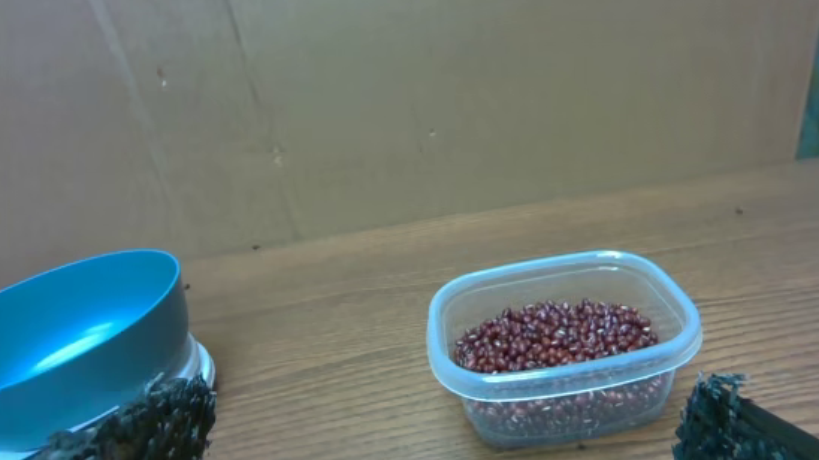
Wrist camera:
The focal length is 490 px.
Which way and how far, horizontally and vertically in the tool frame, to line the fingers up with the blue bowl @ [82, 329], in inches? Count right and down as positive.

(-12.1, 6.7)

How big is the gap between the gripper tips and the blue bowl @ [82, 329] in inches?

17.0

